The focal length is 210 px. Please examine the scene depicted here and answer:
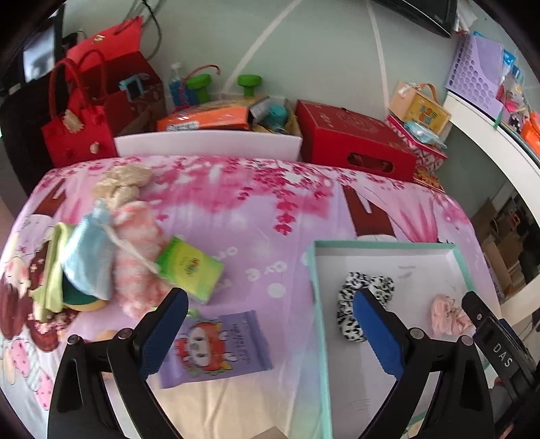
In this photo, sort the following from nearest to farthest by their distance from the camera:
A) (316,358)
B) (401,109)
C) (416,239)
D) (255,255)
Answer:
1. (316,358)
2. (255,255)
3. (416,239)
4. (401,109)

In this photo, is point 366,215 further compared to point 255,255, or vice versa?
point 366,215

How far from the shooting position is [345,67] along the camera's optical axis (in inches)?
18.38

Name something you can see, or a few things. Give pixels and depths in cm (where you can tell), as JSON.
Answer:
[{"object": "white bin", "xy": [209, 143], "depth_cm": 36.3}, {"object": "blue pouch", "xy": [89, 256]}, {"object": "beige toy", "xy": [121, 184], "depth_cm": 24.0}, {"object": "pink flowery cloth", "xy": [236, 203], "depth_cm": 28.9}, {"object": "white tray", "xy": [388, 248], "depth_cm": 24.9}, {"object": "fluffy pink toy", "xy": [138, 266], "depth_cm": 16.2}]

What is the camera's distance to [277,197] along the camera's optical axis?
306 mm

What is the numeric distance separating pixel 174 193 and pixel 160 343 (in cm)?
25.8

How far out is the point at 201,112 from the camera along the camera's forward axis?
367mm

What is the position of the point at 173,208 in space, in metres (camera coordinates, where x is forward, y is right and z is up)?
(0.267, -0.133, 0.034)

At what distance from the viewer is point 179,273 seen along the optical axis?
18.2 cm

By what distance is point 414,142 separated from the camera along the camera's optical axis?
471mm

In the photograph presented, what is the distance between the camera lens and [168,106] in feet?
1.74

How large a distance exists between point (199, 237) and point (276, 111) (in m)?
0.45

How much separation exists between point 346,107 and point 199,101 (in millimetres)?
476

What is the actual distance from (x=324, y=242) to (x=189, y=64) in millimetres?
639

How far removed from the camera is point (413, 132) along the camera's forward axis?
0.47 m

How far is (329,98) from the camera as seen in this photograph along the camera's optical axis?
0.56 meters

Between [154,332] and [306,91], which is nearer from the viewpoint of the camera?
[154,332]

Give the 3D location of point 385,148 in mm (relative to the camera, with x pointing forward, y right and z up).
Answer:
(438, 297, 216)
